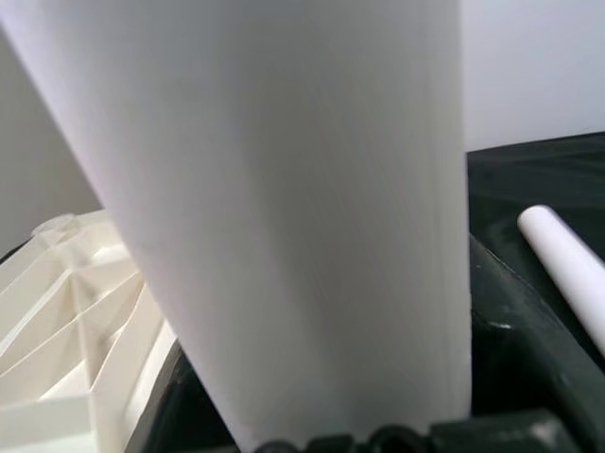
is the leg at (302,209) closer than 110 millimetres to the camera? yes
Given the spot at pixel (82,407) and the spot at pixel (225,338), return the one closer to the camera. The spot at pixel (225,338) is closer.
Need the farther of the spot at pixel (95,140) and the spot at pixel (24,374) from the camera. the spot at pixel (24,374)
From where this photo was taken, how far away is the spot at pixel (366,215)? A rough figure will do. It's roughly 50 millimetres from the lens.
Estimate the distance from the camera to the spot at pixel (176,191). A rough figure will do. Its depth is about 48 millimetres.
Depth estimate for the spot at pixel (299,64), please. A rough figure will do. It's 43 millimetres away.
